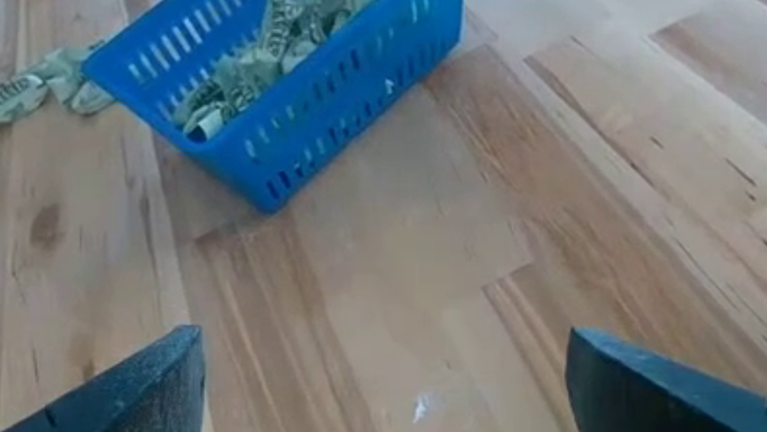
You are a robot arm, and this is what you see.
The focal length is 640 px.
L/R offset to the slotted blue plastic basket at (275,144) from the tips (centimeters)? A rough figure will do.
4 centimeters left

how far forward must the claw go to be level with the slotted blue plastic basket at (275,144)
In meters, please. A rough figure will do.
0.16 meters

